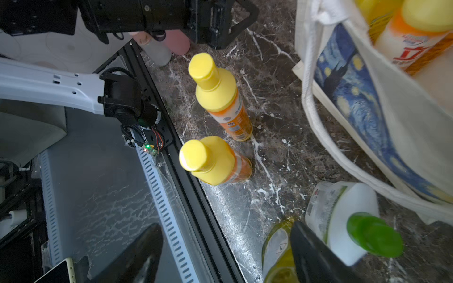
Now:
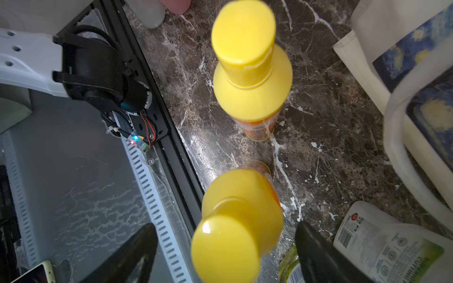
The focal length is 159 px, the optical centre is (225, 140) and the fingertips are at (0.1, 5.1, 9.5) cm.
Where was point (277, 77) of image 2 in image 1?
[225, 83]
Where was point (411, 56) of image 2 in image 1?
[323, 71]
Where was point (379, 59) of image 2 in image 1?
[314, 75]
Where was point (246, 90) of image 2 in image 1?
[209, 92]
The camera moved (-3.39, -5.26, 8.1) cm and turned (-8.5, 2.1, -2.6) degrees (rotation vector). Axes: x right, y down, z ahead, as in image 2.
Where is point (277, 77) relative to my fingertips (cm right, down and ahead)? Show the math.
Same point in image 1: (225, 83)
Lens distortion: small
With the camera's turn undone = (225, 83) rotated by (8.5, -2.1, 2.6) degrees = (222, 55)
Disparity in x = 222 - 277 = -55 px
Pixels from centre = 222 - 225 = -3 px
Depth = (focal length * move right - pixels from centre * move ahead) / disparity = (159 * (-3.39) - (-3) * 8.1) / (-55) = (-539.01 - (-24.3)) / (-55) = -514.71 / (-55) = 9.4 cm
Right of the camera ~ 3.1 cm
Down from the camera ~ -3.5 cm
From the fingertips = (right, down, depth) - fingertips = (3.1, -3.5, 9.4) - (0.1, 5.1, 9.5) = (3.0, -8.6, -0.1) cm
Between the fingers? no
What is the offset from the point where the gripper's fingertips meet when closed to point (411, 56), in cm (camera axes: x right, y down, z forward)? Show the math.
Same point in image 1: (323, 71)
Lens distortion: small
With the camera's turn undone = (323, 71) rotated by (8.5, -2.1, 2.6) degrees = (326, 48)
Disparity in x = 326 - 411 = -85 px
Pixels from centre = 326 - 225 = 101 px
Depth = (focal length * move right - pixels from centre * move ahead) / disparity = (159 * (-3.39) - 101 * 8.1) / (-85) = (-539.01 - 818.1) / (-85) = -1357.11 / (-85) = 16.0 cm
Right of the camera ~ 18.8 cm
Down from the camera ~ -7.9 cm
From the fingertips = (right, down, depth) - fingertips = (18.8, -7.9, 16.0) - (0.1, 5.1, 9.5) = (18.7, -13.0, 6.5) cm
Between the fingers? no
